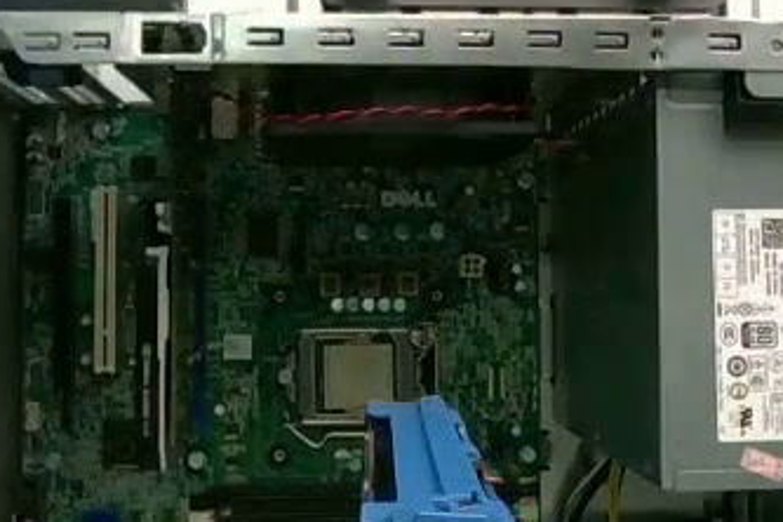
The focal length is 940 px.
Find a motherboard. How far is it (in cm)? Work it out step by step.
Location: (229, 292)
Opposite edges: (24, 374), (541, 380)
Size in the image = sqrt((541 - 24)^2 + (380 - 374)^2) = 517 px
Real size ≈ 24.4 cm
Depth = focal length * real size / size in the image = 940 * 24.4 / 517 = 44.4 cm
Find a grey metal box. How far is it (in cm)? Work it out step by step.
Location: (643, 320)
Opposite edges: (720, 89), (728, 489)
Size in the image = sqrt((728 - 720)^2 + (489 - 89)^2) = 400 px
Real size ≈ 13.3 cm
Depth = focal length * real size / size in the image = 940 * 13.3 / 400 = 31.3 cm
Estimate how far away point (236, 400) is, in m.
0.438
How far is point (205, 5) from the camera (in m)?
0.457
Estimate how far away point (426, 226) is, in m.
0.448
